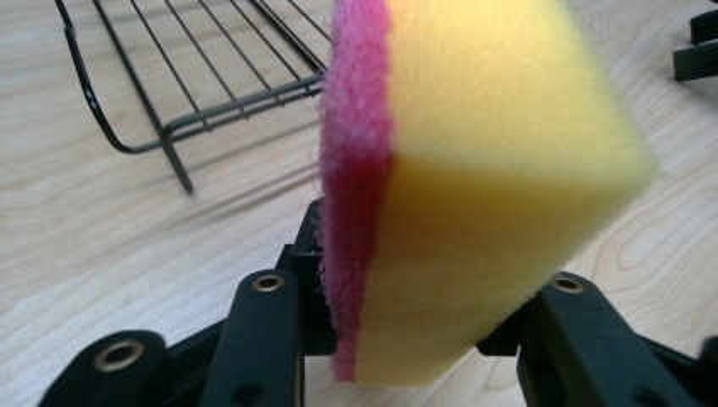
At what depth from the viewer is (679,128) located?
256mm

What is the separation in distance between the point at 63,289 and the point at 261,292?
0.132 meters

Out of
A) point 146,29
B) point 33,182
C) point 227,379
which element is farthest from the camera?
point 146,29

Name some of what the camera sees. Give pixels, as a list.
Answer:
- sponge (493, 194)

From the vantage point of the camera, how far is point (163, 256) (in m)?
0.163

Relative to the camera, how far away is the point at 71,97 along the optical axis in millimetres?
214

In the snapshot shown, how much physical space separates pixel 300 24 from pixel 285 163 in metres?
0.142

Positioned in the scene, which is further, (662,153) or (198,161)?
(662,153)

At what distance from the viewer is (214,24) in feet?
0.892

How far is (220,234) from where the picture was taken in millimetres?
172

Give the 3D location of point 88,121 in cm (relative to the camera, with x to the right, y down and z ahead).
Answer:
(-15.1, -4.6, 20.4)

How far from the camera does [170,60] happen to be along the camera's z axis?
9.56 inches

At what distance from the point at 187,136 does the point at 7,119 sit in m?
0.126

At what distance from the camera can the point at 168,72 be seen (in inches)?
9.25

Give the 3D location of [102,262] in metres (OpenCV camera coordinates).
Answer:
(-0.111, 0.025, 0.158)

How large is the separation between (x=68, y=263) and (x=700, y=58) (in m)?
0.413

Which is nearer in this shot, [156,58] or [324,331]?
[324,331]

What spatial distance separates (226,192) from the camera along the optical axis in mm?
186
